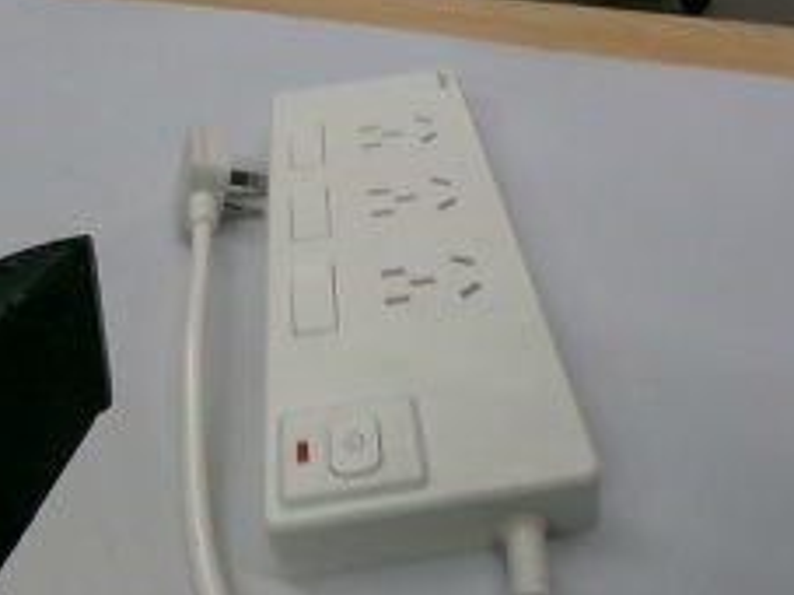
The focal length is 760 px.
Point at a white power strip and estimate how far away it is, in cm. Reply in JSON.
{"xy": [428, 442], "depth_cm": 20.0}
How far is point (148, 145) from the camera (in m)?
0.376
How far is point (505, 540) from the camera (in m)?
0.193
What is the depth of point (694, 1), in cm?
177.2
